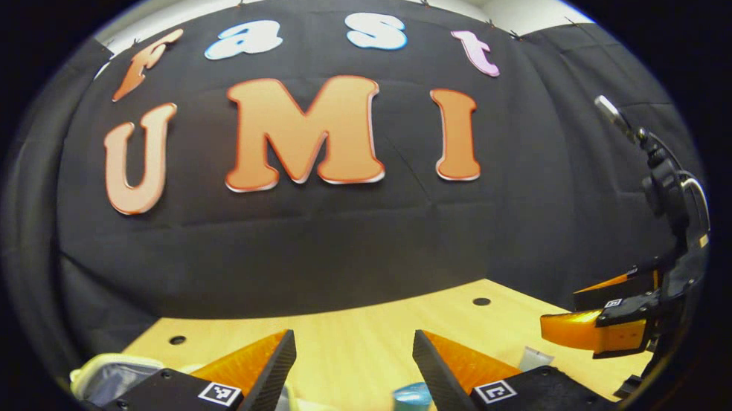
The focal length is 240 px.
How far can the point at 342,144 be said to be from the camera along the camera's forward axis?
0.52 m

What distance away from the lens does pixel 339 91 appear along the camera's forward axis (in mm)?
522

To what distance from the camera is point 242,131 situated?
0.47 m

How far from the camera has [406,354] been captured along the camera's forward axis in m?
0.37

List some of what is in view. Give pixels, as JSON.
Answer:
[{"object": "paler product", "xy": [535, 358]}, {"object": "blue tube", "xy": [410, 409]}, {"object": "wooden table", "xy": [353, 338]}]

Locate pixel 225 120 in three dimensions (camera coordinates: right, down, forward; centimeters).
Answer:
(-33.0, -24.3, 46.7)

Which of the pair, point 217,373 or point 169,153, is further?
point 169,153

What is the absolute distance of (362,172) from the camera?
53.6cm

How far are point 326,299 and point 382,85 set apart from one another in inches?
25.57

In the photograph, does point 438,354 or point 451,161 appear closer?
point 438,354

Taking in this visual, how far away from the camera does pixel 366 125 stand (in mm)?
538

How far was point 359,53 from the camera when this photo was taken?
53.3 cm

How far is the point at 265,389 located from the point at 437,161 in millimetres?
629

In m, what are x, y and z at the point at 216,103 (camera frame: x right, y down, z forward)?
(-0.360, -0.301, 0.454)

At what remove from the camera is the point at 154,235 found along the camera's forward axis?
1.454 ft

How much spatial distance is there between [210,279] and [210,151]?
36.9cm

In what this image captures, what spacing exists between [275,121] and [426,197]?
16.58 inches

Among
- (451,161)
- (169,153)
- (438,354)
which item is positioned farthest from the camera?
(451,161)
